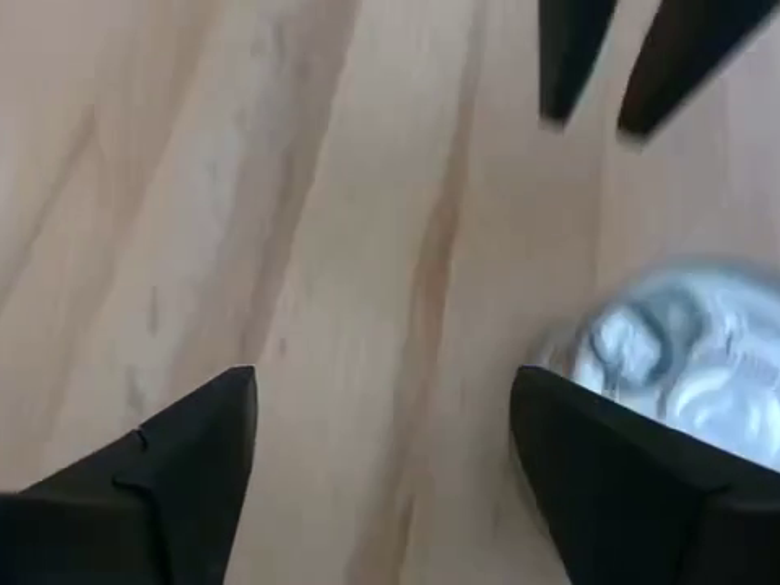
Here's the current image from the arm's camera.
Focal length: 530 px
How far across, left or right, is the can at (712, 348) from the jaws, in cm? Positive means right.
8.0
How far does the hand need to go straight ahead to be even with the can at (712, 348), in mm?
16
